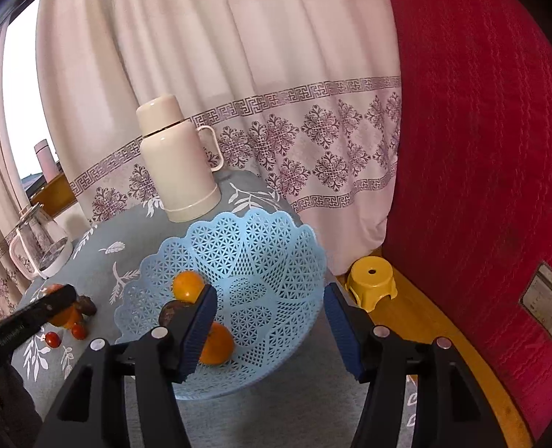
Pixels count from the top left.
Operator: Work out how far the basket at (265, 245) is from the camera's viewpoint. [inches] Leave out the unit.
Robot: 10.1
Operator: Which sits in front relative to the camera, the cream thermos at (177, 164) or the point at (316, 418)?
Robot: point at (316, 418)
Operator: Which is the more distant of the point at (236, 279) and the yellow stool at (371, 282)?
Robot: yellow stool at (371, 282)
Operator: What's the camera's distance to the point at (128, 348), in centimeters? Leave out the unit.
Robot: 6.3
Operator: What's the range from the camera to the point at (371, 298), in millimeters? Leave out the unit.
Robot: 877
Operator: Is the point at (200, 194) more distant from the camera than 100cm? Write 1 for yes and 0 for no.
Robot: 0
